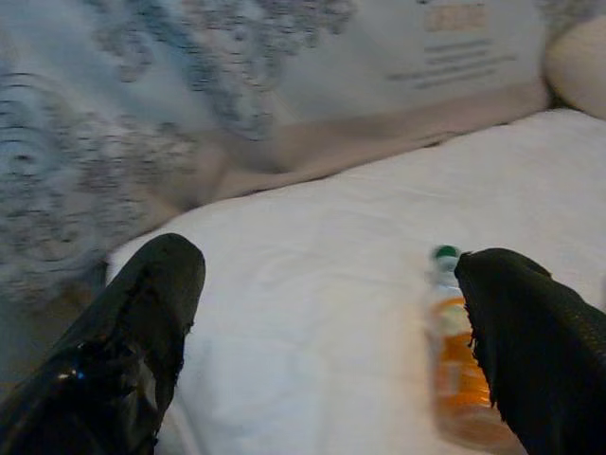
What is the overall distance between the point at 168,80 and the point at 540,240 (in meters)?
0.50

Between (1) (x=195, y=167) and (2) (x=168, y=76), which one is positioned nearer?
(2) (x=168, y=76)

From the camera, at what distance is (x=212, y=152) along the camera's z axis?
0.51 m

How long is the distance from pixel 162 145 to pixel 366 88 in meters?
0.34

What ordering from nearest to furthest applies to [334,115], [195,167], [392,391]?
[392,391], [195,167], [334,115]

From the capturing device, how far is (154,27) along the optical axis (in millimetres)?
404

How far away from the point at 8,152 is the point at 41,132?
0.105 ft

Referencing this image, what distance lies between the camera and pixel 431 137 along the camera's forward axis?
0.74 meters

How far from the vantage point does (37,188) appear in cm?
36.3

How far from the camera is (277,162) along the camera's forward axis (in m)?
0.57

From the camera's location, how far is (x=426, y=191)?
57.7cm

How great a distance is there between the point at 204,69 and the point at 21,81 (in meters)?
0.18

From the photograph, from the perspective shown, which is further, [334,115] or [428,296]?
[334,115]

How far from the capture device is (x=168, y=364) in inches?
2.97

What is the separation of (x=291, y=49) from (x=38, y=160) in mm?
333

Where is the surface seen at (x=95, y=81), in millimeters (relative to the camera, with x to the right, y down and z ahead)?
(-213, -144, 390)

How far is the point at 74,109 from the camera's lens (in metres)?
0.38

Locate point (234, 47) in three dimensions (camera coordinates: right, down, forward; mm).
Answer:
(-85, -214, 467)

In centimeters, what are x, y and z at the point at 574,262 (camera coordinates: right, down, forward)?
(32.7, 4.7, 46.0)

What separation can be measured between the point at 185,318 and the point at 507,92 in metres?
0.98

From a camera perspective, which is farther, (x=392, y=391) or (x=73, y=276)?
(x=73, y=276)

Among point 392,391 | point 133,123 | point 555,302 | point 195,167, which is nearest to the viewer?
point 555,302

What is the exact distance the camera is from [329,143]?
0.62 meters
